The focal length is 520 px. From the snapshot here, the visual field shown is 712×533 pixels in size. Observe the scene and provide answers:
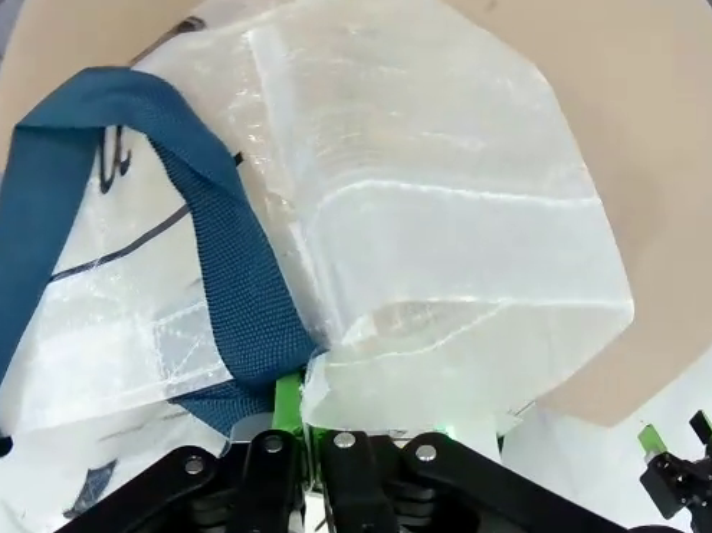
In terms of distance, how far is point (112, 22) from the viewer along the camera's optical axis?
38.9 centimetres

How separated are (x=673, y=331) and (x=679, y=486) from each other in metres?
0.469

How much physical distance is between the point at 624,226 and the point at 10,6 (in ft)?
4.857

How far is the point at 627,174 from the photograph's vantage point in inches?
22.49

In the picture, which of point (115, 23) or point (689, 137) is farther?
point (689, 137)

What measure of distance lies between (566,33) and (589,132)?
0.122m

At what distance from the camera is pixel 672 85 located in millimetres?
500

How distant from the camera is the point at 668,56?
47.7 cm

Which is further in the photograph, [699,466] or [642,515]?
[642,515]

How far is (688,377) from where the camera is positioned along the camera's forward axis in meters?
1.348

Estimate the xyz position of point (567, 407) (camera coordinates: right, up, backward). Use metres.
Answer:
(0.394, -0.263, -0.893)

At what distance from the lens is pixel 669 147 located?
0.554m

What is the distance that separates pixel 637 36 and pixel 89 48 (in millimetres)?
549

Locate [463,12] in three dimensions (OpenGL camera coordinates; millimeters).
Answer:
(102, 233, -434)

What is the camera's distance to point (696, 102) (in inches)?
20.36

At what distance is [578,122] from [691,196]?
0.242m

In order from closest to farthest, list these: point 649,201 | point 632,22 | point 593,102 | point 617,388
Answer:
1. point 632,22
2. point 593,102
3. point 649,201
4. point 617,388

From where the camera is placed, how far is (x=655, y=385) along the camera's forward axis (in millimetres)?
914

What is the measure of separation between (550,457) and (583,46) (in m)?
1.491

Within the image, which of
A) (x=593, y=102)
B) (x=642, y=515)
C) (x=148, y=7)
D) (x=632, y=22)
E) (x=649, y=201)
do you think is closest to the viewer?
(x=148, y=7)

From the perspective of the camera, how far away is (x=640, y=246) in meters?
0.651

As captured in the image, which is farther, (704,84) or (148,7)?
(704,84)

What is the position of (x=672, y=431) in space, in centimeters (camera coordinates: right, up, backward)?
(95.2, -50.1, -131.0)
